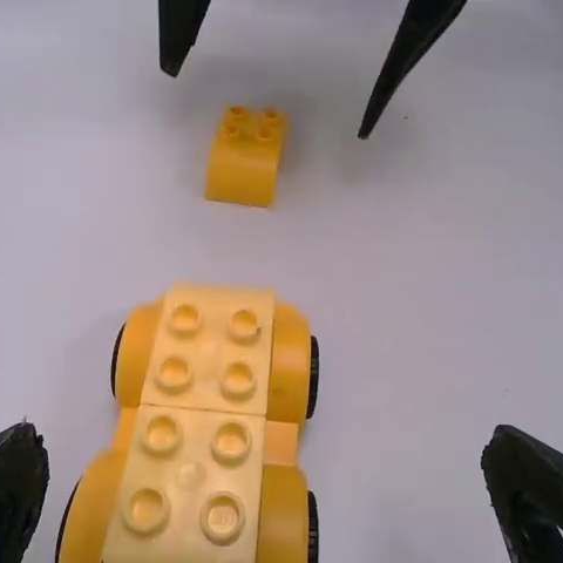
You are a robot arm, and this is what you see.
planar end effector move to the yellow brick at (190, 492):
Left by 1.6cm, down by 1.3cm
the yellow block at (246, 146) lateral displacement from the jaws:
Left by 0.6cm
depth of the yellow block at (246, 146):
20.4cm
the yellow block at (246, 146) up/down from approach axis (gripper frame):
Up by 3.9cm
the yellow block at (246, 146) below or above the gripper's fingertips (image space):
Above
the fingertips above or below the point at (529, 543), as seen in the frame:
Above
